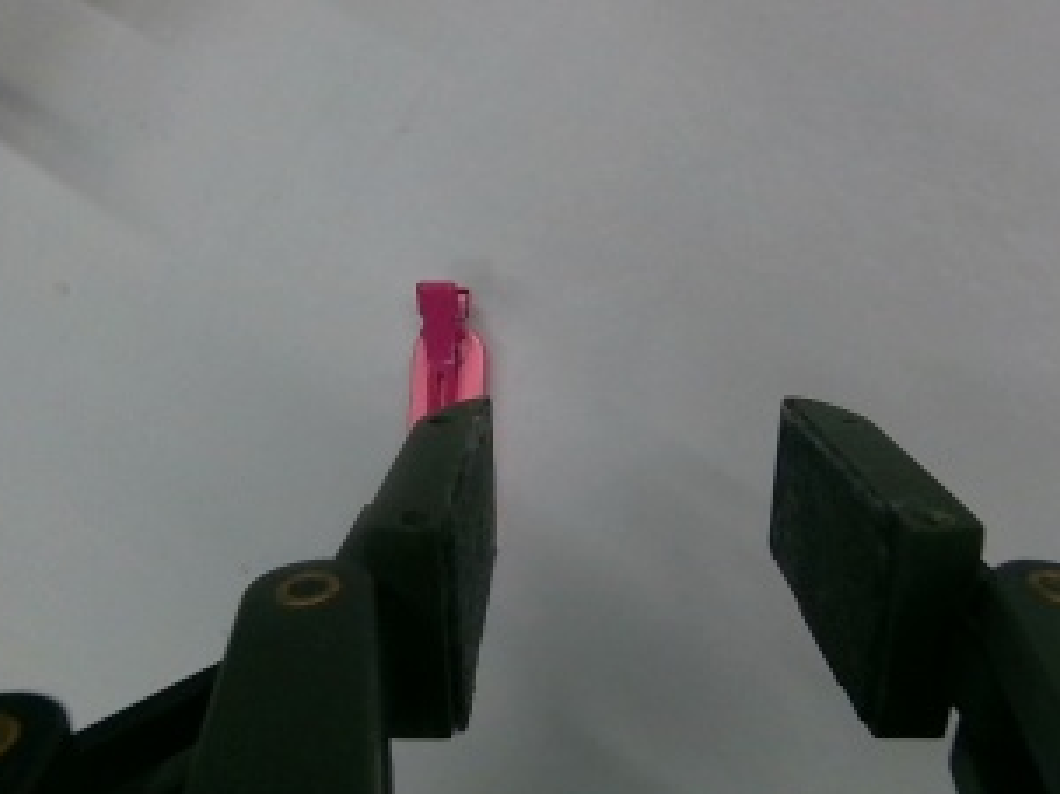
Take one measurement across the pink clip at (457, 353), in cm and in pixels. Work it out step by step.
Physical size ≈ 1.4 cm
Edge pixels: (414, 353), (484, 353)
Size in pixels = 484 - 414 = 70 px
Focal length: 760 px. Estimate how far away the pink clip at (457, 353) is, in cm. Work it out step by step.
Depth = focal length * physical size / size in pixels = 760 * 1.4 / 70 = 15.2 cm
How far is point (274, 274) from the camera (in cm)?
16.1
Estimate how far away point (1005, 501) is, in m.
0.138
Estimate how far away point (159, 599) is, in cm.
15.7
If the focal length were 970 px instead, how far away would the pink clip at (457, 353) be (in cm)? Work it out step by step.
Depth = focal length * physical size / size in pixels = 970 * 1.4 / 70 = 19.4 cm
